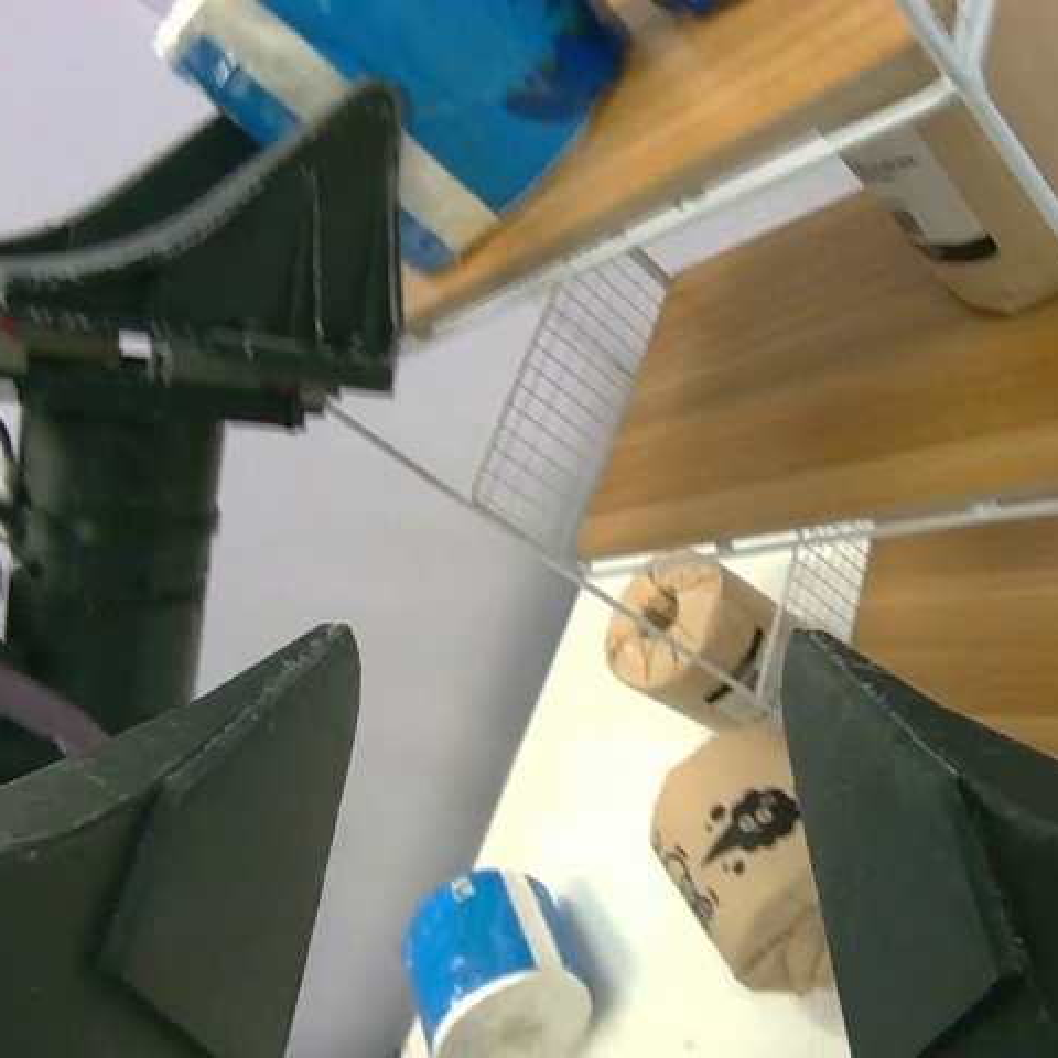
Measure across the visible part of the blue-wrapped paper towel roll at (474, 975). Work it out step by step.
Physical size: about 10.8 cm
Edge pixels: (414, 991), (572, 949)
Apparent size = sqrt((572 - 414)^2 + (991 - 949)^2) = 163 px
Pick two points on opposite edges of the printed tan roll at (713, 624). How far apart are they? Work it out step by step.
Physical size: about 9.3 cm
Edge pixels: (673, 706), (737, 578)
Apparent size = sqrt((737 - 673)^2 + (706 - 578)^2) = 143 px
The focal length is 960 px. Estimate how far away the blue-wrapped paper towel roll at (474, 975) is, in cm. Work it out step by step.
Distance from the camera = focal length * physical size / apparent size = 960 * 10.8 / 163 = 63.6 cm
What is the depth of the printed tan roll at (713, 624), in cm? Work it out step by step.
Distance from the camera = focal length * physical size / apparent size = 960 * 9.3 / 143 = 62.4 cm
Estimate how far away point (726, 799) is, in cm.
54.6
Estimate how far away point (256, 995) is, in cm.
10.1
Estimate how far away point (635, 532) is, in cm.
46.3
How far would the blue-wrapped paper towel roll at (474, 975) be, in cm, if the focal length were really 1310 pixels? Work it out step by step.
Distance from the camera = focal length * physical size / apparent size = 1310 * 10.8 / 163 = 86.8 cm
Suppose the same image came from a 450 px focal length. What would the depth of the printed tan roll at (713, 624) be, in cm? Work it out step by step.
Distance from the camera = focal length * physical size / apparent size = 450 * 9.3 / 143 = 29.3 cm
